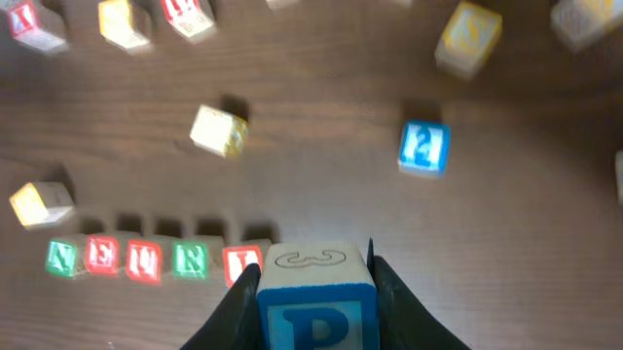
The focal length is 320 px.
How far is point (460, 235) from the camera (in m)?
0.24
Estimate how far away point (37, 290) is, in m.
0.32
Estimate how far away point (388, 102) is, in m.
0.25
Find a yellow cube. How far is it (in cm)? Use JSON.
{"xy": [124, 18], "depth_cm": 26.9}
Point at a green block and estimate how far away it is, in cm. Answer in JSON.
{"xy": [189, 262], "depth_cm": 24.8}
